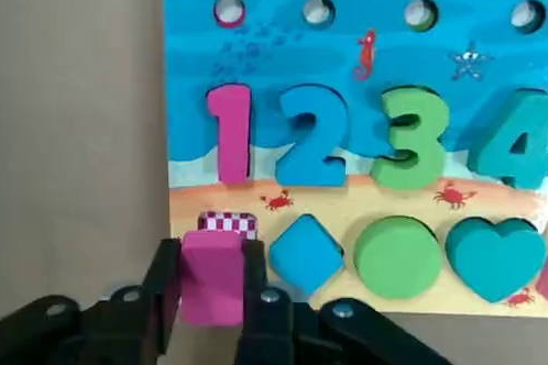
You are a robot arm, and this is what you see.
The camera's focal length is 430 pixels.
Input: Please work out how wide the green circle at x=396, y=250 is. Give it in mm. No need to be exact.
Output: about 34 mm
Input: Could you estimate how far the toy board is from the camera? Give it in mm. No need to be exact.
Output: about 155 mm
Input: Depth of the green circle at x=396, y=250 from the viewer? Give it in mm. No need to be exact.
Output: about 169 mm
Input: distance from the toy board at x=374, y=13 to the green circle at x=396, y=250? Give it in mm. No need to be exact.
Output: about 93 mm
